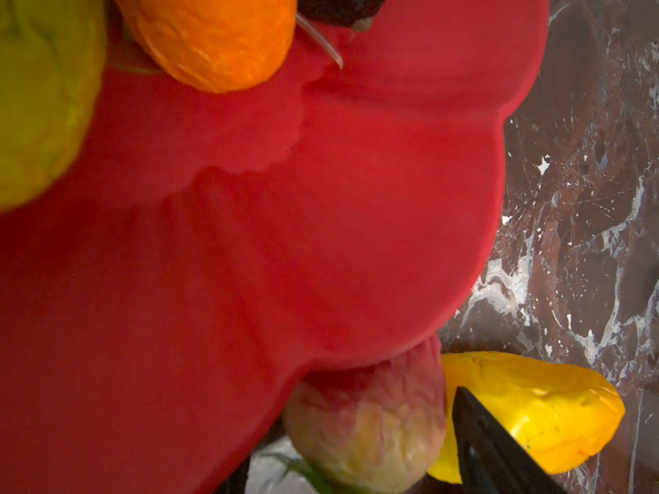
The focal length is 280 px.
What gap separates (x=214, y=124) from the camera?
0.097 metres

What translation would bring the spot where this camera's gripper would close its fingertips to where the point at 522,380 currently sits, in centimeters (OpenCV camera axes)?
(6.7, -0.2, 0.8)

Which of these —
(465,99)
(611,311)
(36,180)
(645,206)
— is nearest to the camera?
(36,180)

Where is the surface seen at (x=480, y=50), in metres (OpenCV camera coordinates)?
(0.053, -0.064, 0.092)

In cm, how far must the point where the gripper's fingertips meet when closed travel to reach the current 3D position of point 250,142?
9.3

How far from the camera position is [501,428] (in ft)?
0.227

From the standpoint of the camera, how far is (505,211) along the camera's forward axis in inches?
6.04

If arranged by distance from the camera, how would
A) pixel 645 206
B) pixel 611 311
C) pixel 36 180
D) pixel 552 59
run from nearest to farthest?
pixel 36 180, pixel 552 59, pixel 611 311, pixel 645 206

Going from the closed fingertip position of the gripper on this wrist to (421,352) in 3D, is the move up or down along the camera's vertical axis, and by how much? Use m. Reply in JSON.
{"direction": "up", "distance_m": 0.020}

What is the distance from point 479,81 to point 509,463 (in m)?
0.102

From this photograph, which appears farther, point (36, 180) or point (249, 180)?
point (249, 180)

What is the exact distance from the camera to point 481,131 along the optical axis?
0.273 feet

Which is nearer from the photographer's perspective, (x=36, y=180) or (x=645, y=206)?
(x=36, y=180)

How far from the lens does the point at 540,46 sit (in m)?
0.087

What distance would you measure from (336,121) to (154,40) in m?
0.057

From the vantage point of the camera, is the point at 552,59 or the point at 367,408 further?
the point at 552,59

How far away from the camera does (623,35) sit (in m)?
0.206

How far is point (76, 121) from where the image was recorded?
6.8cm

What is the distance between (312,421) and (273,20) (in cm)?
9.5

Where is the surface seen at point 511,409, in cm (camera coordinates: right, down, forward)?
(6.5, 5.4, 9.3)

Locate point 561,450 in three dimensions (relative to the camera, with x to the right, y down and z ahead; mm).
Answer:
(98, 80, 108)

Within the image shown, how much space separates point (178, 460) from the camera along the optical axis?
54 millimetres

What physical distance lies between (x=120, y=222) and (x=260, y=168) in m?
0.044

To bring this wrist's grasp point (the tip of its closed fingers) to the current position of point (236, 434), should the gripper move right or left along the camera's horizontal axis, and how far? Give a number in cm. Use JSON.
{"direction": "left", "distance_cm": 2.6}

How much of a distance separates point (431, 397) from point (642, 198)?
0.290 metres

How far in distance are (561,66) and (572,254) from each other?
120mm

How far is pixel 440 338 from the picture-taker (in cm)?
13.6
